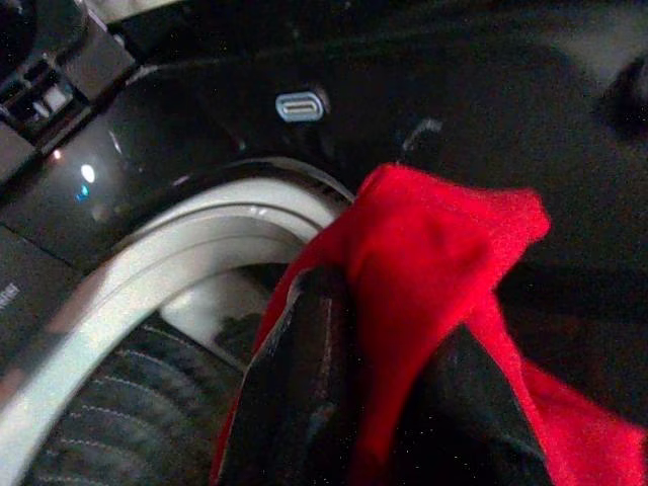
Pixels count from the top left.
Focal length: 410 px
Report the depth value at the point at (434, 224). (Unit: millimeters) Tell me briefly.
Depth: 74 mm.
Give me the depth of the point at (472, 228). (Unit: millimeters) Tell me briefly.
I'd say 72 mm.
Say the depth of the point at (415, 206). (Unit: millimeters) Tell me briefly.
79 mm from the camera.
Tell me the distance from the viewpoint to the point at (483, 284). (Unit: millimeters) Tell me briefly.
Approximately 64 mm.
